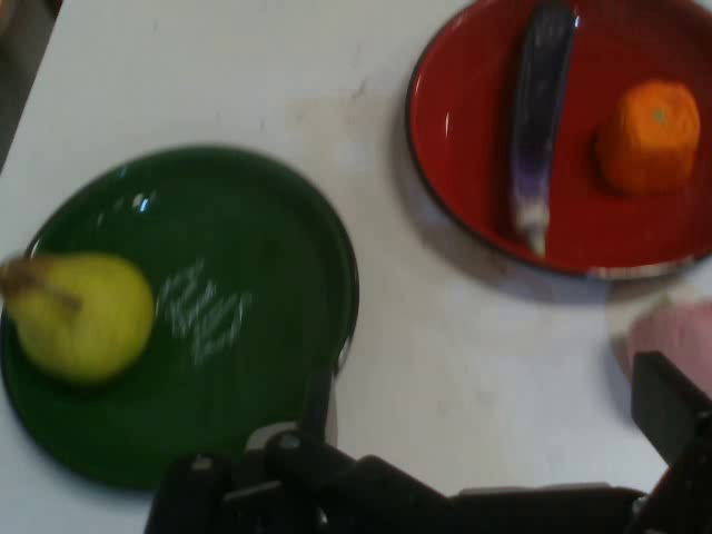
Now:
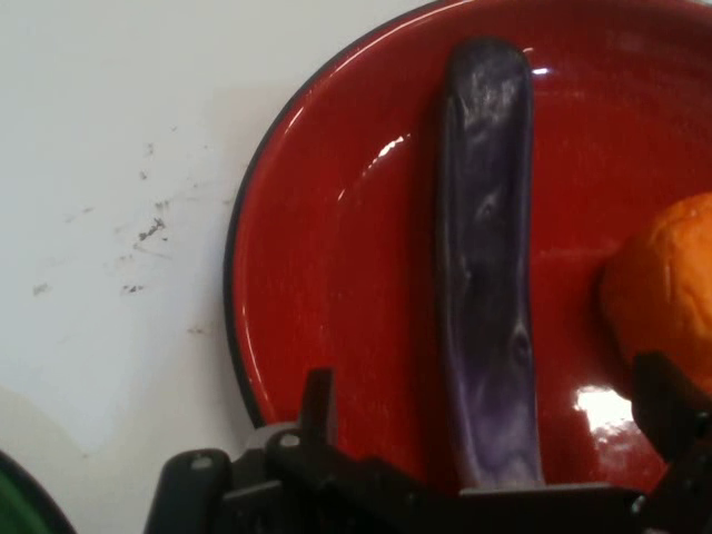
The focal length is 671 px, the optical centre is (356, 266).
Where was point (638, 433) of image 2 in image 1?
[603, 206]
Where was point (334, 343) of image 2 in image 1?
[453, 153]
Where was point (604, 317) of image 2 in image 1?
[596, 153]
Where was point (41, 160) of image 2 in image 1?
[299, 53]
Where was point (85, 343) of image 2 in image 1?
[324, 144]
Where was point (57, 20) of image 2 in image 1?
out of view
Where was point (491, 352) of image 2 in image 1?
[533, 152]
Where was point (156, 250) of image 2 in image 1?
[359, 105]
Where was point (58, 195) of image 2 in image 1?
[309, 71]
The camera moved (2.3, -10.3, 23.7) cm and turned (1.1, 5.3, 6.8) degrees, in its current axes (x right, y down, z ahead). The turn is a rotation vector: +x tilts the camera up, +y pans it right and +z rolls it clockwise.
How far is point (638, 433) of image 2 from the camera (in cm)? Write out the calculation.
In image 1: (603, 206)
Lens distortion: small
With the camera's turn undone = (603, 206) rotated by (-1.1, -5.3, -6.8) degrees = (527, 196)
Shift in y = 196 - 433 = -237 px
Pixels from centre = 196 - 266 = -70 px
Depth = (focal length * move down - pixels from centre * move ahead) / shift = (671 * (-10.3) - (-70) * 23.7) / (-237) = (-6911.3 - (-1659)) / (-237) = -5252.3 / (-237) = 22.2 cm
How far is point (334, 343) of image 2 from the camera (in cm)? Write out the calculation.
In image 1: (453, 153)
Lens distortion: small
With the camera's turn undone = (453, 153) rotated by (-1.1, -5.3, -6.8) degrees = (377, 160)
Shift in y = 160 - 343 = -183 px
Pixels from centre = 160 - 266 = -106 px
Depth = (focal length * move down - pixels from centre * move ahead) / shift = (671 * (-10.3) - (-106) * 23.7) / (-183) = (-6911.3 - (-2512.2)) / (-183) = -4399.1 / (-183) = 24.0 cm
